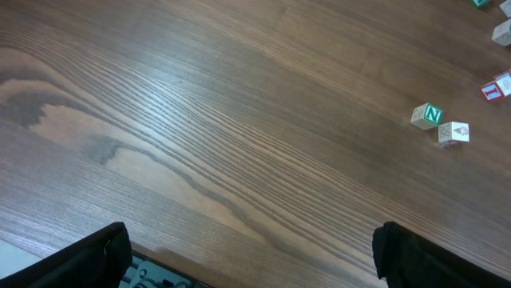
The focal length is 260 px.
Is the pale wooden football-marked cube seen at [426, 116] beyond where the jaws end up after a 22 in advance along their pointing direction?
No.

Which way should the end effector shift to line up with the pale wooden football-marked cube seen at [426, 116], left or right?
right

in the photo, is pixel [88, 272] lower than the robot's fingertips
Yes.

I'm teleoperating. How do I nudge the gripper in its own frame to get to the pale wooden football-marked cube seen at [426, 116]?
Right: 10.7 in; down: 2.7 in; forward: 12.5 in.

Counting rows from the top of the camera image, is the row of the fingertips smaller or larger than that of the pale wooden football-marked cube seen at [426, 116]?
Larger.

